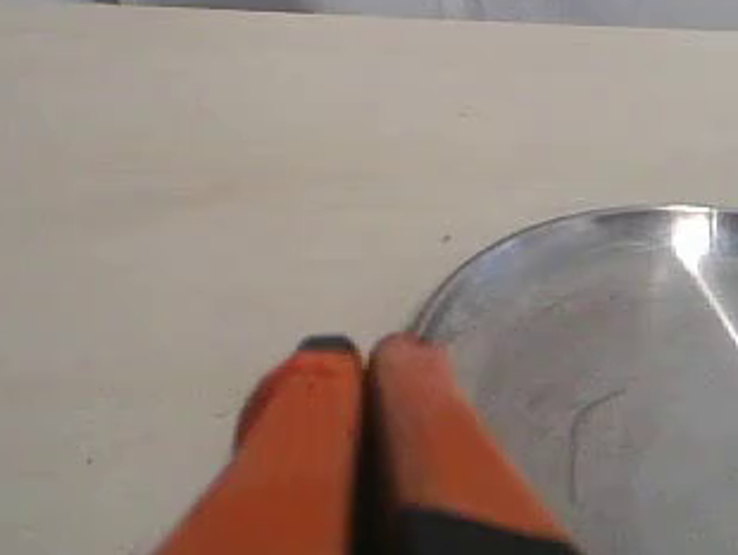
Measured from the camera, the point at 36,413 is 40.1cm away.
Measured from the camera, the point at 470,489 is 8.9cm away.
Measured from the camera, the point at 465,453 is 9.4cm away.
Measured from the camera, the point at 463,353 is 42.7cm away.
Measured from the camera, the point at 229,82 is 60.1cm away.
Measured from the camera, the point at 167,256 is 47.5cm away.
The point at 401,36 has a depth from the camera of 66.1cm.
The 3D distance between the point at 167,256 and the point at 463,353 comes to 12.9cm.
